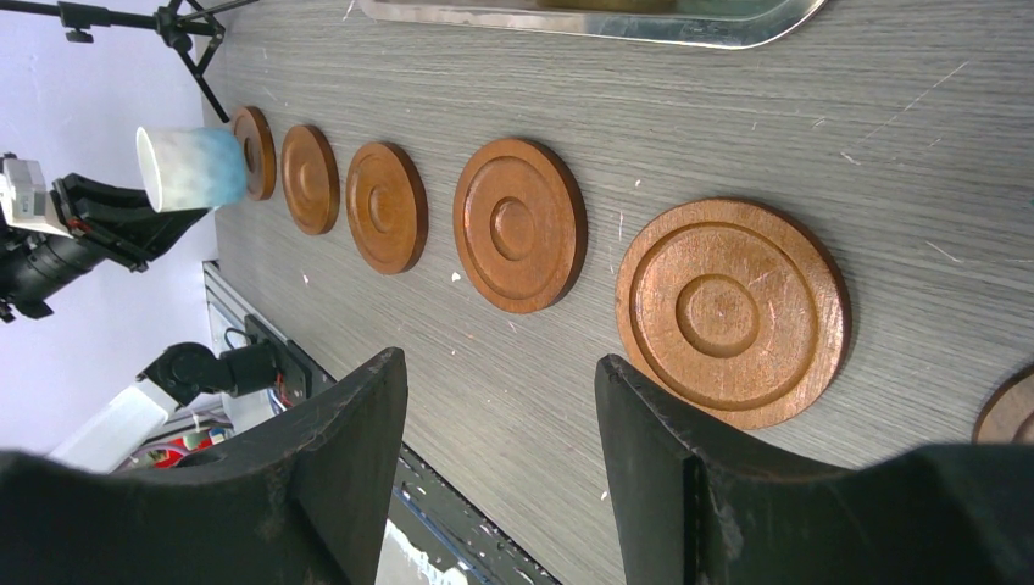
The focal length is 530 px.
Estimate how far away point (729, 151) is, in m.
0.236
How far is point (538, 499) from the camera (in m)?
0.384
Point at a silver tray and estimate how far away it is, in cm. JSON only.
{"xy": [698, 24], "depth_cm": 23.0}
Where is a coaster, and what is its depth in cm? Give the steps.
Position in the image: (730, 291)
Edge pixels: (628, 251), (838, 365)
Size in the image = √((838 − 628)² + (365 − 251)²) = 239 px
Physical size ≈ 10.6 cm
Depth = focal length × physical size / size in the image = 530 × 10.6 / 239 = 23.5 cm
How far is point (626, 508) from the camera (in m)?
0.109
